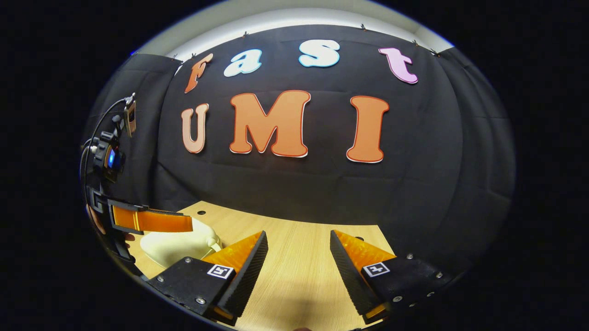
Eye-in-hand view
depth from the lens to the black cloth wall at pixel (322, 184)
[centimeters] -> 60.7
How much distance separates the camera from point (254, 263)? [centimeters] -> 9.4
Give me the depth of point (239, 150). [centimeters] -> 62.9
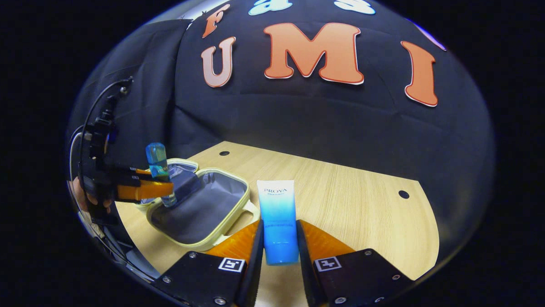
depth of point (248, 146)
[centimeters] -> 79.0
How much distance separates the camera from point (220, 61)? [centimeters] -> 55.1
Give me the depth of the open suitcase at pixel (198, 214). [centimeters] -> 34.2
